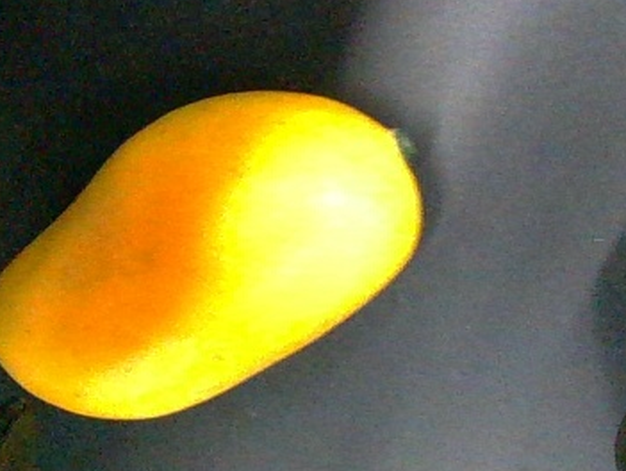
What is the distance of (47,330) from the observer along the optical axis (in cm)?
15.8

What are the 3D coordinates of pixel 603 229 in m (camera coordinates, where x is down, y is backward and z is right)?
(-0.001, -0.174, 0.069)

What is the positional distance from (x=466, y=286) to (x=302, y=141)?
6.4 cm

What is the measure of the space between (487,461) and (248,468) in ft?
0.22

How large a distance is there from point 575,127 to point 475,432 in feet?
0.27

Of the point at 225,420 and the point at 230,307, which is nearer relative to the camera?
the point at 230,307

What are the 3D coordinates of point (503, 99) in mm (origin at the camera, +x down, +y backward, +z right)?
(-32, -172, 45)

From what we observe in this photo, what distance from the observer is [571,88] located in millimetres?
169

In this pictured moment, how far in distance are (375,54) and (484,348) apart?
0.261ft

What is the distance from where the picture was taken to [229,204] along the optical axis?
0.14 metres

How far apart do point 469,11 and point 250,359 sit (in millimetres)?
94

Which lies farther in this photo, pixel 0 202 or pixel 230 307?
pixel 0 202

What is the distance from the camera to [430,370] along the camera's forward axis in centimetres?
19.0

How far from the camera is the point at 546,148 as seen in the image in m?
0.17

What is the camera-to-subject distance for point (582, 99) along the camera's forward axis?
169mm

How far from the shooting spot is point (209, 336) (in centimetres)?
14.8

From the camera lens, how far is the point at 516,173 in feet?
0.57

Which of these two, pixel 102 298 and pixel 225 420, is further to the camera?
pixel 225 420

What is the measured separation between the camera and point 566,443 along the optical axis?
18.9cm

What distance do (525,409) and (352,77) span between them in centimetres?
9.7

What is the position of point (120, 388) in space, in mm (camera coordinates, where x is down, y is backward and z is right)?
(34, -154, -43)
